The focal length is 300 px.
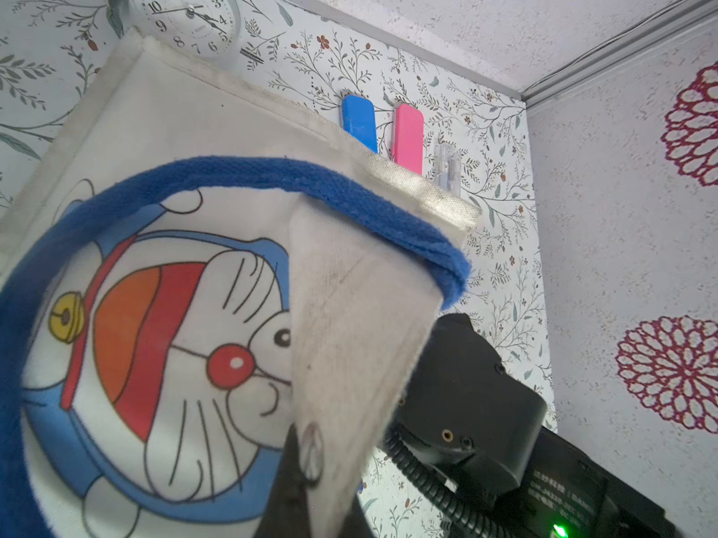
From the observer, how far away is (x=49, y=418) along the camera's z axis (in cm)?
10.9

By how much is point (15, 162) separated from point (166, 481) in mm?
288

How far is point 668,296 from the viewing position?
23.57 inches

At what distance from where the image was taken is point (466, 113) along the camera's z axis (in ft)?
1.832

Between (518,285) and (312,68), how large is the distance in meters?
0.494

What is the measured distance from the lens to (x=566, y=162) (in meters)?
0.708

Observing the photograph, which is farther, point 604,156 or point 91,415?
point 604,156

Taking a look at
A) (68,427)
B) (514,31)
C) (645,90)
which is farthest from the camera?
(645,90)

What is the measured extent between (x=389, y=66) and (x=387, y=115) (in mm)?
76

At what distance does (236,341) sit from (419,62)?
20.88 inches

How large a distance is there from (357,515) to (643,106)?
81.4 cm

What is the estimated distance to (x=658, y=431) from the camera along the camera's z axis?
61.0 centimetres

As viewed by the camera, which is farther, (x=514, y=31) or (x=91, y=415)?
(x=514, y=31)

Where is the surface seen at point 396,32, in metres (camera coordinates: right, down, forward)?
(0.058, -0.361, 0.500)

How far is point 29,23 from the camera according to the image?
0.729ft

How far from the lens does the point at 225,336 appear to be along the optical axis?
124 millimetres

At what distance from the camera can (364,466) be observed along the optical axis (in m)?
0.073

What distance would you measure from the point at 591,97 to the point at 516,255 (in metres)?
0.352

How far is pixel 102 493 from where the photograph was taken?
0.103m

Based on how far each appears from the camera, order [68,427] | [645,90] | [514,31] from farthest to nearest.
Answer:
1. [645,90]
2. [514,31]
3. [68,427]

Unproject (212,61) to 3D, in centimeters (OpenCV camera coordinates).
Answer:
(-14.5, -19.3, 27.7)

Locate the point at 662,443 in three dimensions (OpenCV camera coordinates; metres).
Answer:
(0.516, 0.282, 0.606)

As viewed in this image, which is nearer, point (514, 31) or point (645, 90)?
point (514, 31)
